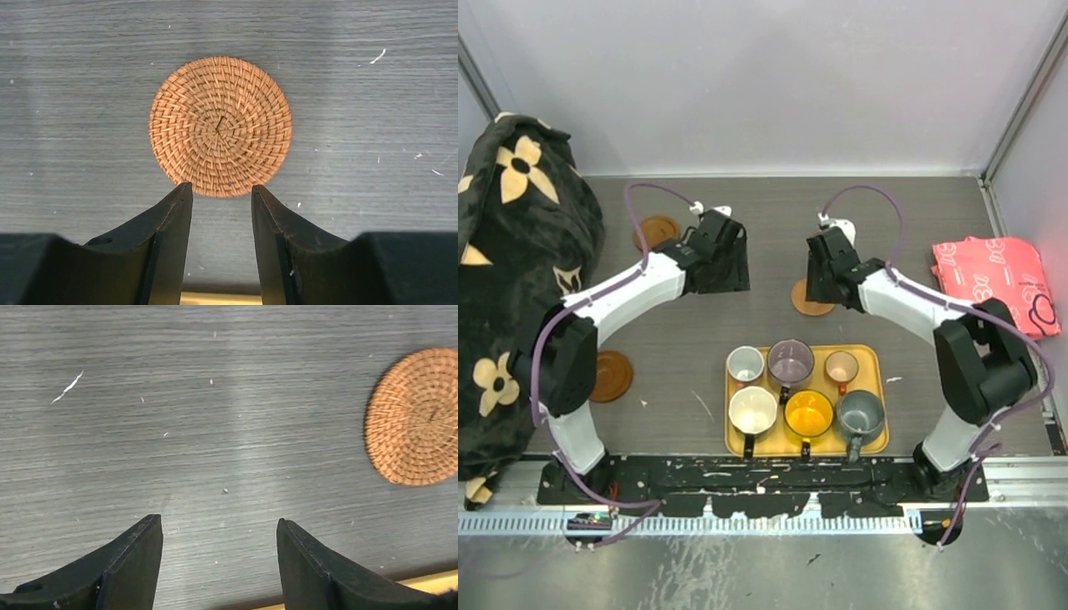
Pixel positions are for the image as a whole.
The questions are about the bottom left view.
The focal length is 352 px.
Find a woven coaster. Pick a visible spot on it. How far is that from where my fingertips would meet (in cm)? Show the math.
Where the fingertips would meet: at (218, 523), depth ≈ 14.9 cm
Woven coaster: at (428, 417), depth ≈ 24.7 cm
Ahead = object depth - fingertip depth = 24.7 - 14.9 = 9.8 cm
Right of the fingertips ≈ 14.7 cm
Down from the fingertips ≈ -6.4 cm
Straight-line distance = sqrt(ahead^2 + right^2 + down^2) = sqrt(9.8^2 + 14.7^2 + (-6.4)^2) = 18.8 cm
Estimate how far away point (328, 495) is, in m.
0.253
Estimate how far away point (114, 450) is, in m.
0.214
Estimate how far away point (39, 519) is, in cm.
21.5
